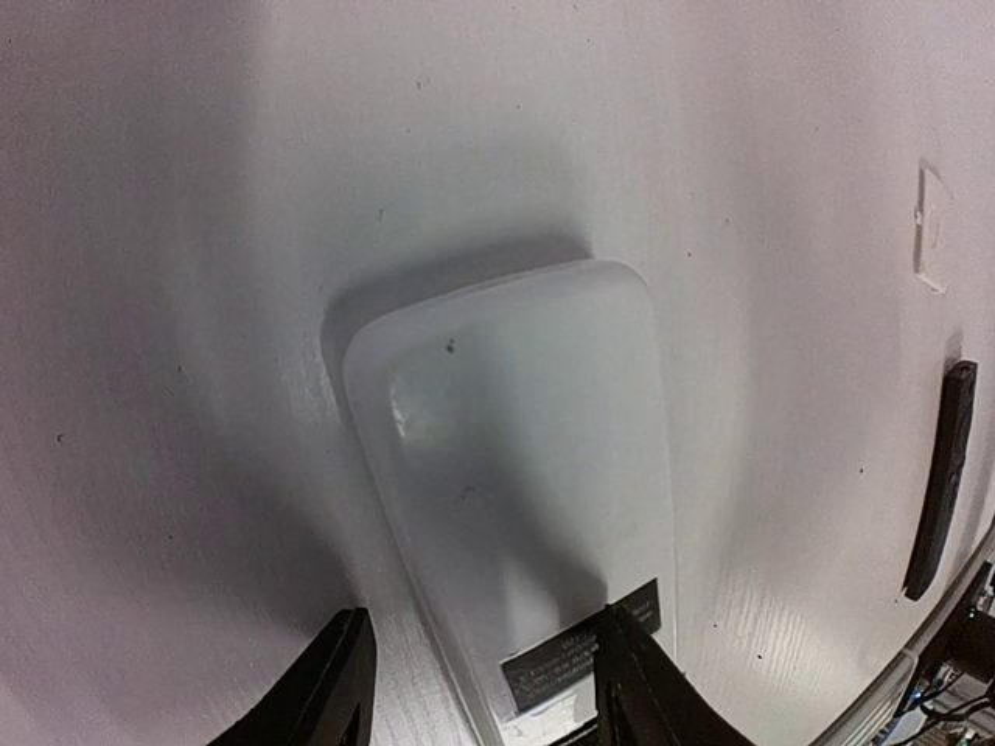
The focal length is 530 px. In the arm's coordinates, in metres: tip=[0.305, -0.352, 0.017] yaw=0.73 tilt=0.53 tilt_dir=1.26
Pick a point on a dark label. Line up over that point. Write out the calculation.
Dark label: at (544, 669)
Where the gripper would land: (481, 637)
Offset right in the image ≈ 0.011 m
Offset up in the image ≈ -0.007 m
Image right, in the arm's axes = (cos(yaw), sin(yaw)) = (cos(0.73), sin(0.73)) = (0.745, 0.667)
Image up, in the arm's axes = (-sin(yaw), cos(yaw)) = (-0.667, 0.745)
Move = offset right × image right + offset up × image up = 0.011 × (0.745, 0.667) + (-0.007) × (-0.667, 0.745) = (0.013, 0.002) m
New position = tip + move = (0.305, -0.352) + (0.013, 0.002) = (0.318, -0.350) m
Distance to move = √(0.013² + 0.002²) = 0.013 m
Lined up before the move (within 0.02 m)? 0.013 < 0.02, so yes
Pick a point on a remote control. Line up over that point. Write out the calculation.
Remote control: at (513, 467)
Where the gripper would land: (481, 637)
Offset right in the image ≈ 0.004 m
Offset up in the image ≈ 0.038 m
Image right, in the arm's axes = (cos(yaw), sin(yaw)) = (cos(0.73), sin(0.73)) = (0.745, 0.667)
Image up, in the arm's axes = (-sin(yaw), cos(yaw)) = (-0.667, 0.745)
Move = offset right × image right + offset up × image up = 0.004 × (0.745, 0.667) + 0.038 × (-0.667, 0.745) = (-0.022, 0.031) m
New position = tip + move = (0.305, -0.352) + (-0.022, 0.031) = (0.283, -0.321) m
Distance to move = √((-0.022)² + 0.031²) = 0.038 m
Lined up before the move (within 0.02 m)? 0.038 ≥ 0.02, so no
